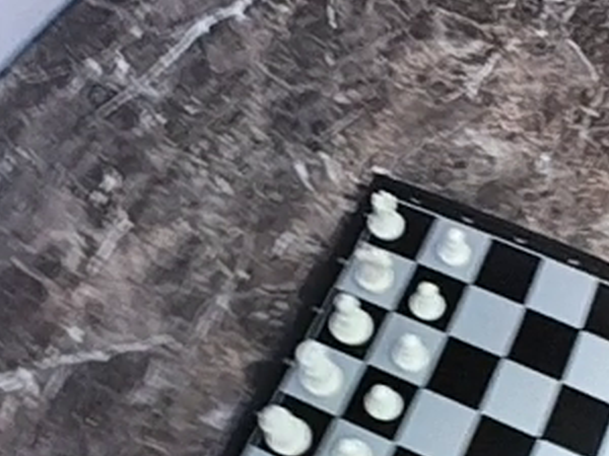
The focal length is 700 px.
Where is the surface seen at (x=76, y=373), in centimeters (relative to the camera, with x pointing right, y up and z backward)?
(-13.5, -8.4, -38.9)

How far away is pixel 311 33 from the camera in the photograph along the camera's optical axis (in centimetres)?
49.9

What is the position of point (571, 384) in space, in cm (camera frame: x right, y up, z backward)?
(13.4, -7.6, -32.6)

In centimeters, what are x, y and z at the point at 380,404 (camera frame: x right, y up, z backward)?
(3.7, -8.6, -33.2)

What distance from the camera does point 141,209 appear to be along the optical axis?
0.441 metres

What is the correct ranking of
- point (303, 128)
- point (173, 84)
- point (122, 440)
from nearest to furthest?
1. point (122, 440)
2. point (303, 128)
3. point (173, 84)

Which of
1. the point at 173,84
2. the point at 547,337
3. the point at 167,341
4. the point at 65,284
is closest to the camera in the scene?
the point at 547,337

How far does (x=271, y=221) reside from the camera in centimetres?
42.1

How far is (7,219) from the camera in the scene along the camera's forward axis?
1.497ft

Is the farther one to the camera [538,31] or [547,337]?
[538,31]

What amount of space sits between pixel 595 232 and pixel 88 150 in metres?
0.338

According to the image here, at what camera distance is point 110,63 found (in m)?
0.517

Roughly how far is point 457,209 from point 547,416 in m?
0.127

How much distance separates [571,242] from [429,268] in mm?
90

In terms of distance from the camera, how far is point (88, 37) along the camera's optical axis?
1.772ft

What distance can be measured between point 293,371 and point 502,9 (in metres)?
0.313

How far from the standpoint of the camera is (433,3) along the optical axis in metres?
0.500

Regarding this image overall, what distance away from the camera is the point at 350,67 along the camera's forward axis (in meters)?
0.476

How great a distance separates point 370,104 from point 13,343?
0.276 metres

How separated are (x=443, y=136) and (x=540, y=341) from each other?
0.153m

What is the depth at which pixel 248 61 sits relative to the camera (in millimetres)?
493

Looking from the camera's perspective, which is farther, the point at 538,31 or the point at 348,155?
the point at 538,31

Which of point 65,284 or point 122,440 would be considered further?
point 65,284
